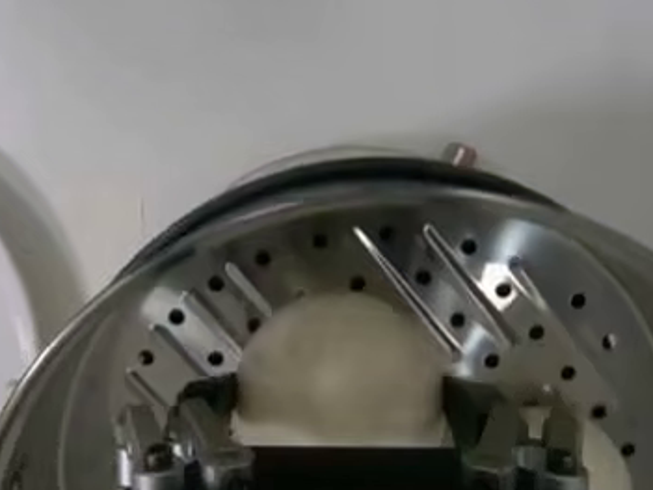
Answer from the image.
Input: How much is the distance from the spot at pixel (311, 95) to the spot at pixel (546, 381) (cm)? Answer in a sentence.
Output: The spot at pixel (546, 381) lies at a distance from the spot at pixel (311, 95) of about 21.6 centimeters.
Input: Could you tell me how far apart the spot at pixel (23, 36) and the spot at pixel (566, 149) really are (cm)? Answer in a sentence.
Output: Going straight from the spot at pixel (23, 36) to the spot at pixel (566, 149) covers 34.8 centimeters.
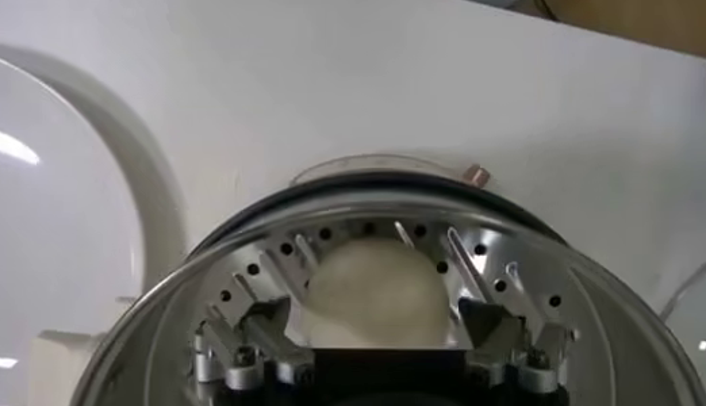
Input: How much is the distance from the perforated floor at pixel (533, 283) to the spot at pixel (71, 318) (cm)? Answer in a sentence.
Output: The spot at pixel (71, 318) lies at a distance from the perforated floor at pixel (533, 283) of about 40.0 centimeters.
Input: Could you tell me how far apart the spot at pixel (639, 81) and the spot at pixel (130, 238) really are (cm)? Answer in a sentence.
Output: Going straight from the spot at pixel (639, 81) to the spot at pixel (130, 238) covers 45.2 centimeters.
